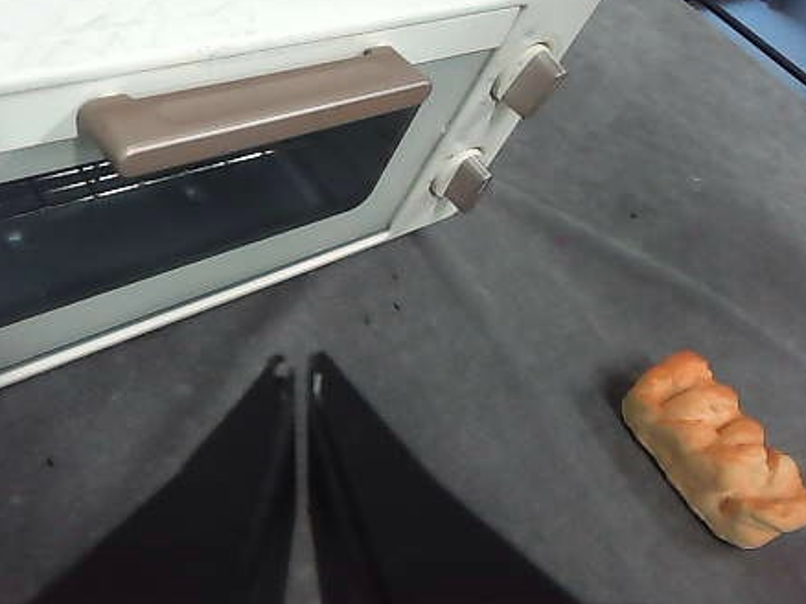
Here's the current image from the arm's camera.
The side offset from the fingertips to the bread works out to 22.7 centimeters to the right.
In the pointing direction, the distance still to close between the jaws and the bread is 24.6 centimeters.
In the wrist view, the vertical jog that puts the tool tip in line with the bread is 23.0 centimeters down.
